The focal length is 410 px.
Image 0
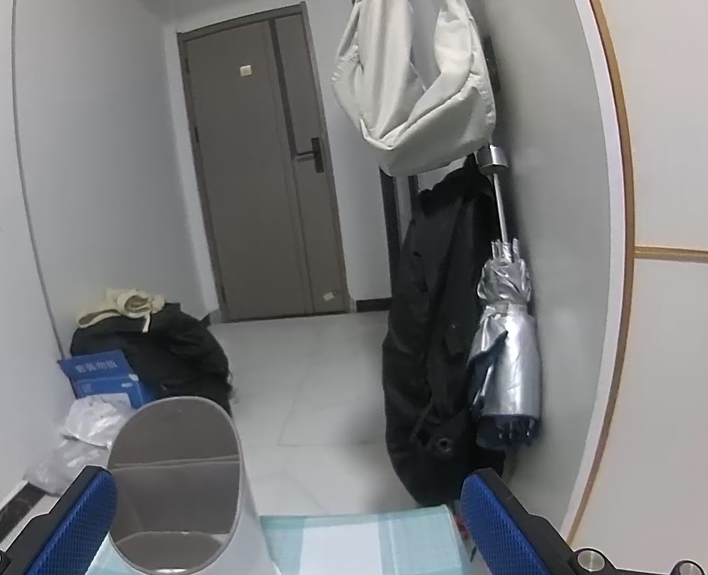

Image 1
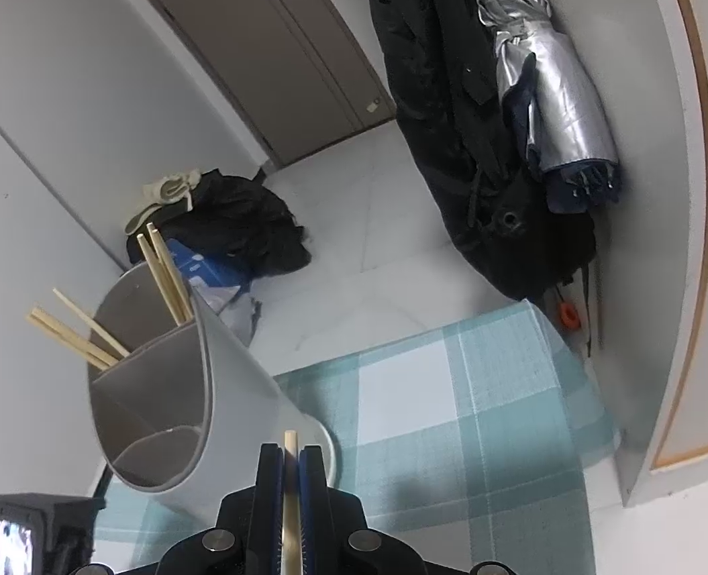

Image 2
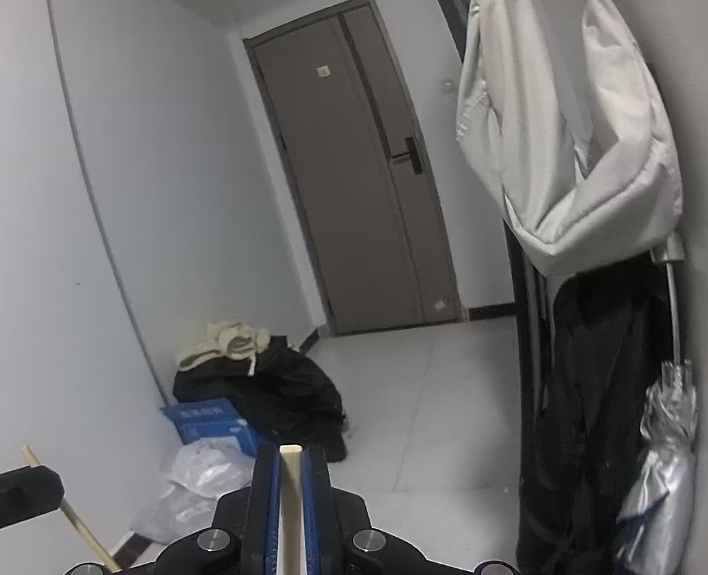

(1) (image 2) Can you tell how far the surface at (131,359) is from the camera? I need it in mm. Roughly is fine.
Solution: 1190 mm
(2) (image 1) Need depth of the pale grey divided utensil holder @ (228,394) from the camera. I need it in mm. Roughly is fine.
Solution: 196 mm
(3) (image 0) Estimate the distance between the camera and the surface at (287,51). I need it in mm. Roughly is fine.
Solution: 2253 mm
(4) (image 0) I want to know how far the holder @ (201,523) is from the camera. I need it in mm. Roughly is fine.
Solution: 252 mm
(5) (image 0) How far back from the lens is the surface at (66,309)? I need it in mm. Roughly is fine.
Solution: 1239 mm
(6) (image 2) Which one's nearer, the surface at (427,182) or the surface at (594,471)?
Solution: the surface at (594,471)
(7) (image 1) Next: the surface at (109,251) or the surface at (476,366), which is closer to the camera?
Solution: the surface at (476,366)
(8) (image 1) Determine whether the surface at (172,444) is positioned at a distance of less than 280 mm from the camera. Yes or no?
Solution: yes
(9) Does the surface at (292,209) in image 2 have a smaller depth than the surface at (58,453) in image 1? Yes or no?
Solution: no
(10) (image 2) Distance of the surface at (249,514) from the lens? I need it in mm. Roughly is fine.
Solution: 81 mm
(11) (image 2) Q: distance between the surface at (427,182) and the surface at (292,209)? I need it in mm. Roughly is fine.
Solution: 827 mm
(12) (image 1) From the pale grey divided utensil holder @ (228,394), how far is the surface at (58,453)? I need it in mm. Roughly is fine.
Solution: 1069 mm
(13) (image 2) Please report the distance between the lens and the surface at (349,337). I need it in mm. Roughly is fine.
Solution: 2604 mm
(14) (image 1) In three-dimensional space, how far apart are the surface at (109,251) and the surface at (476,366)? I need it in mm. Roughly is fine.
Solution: 1371 mm
